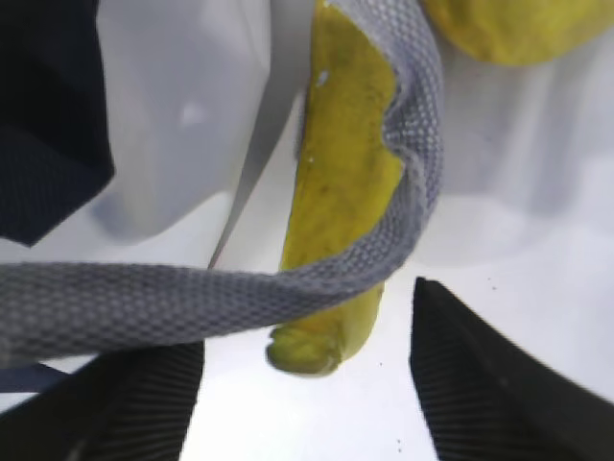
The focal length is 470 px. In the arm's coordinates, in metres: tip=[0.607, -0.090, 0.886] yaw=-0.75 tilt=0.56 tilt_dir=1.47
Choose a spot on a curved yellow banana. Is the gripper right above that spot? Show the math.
Curved yellow banana: at (512, 33)
Where the gripper would land: (367, 276)
Error right in the image ≈ 0.053 m
Error up in the image ≈ 0.081 m
Image right, in the arm's axes = (cos(yaw), sin(yaw)) = (cos(-0.75), sin(-0.75)) = (0.732, -0.682)
Image up, in the arm's axes = (-sin(yaw), cos(yaw)) = (0.682, 0.732)
Move = error right × image right + error up × image up = 0.053 × (0.732, -0.682) + 0.081 × (0.682, 0.732) = (0.094, 0.023) m
New position = tip + move = (0.607, -0.090) + (0.094, 0.023) = (0.701, -0.067) m
Length of the move = √(0.094² + 0.023²) = 0.097 m
Lined up (within 0.02 m)? 0.097 ≥ 0.02, so no
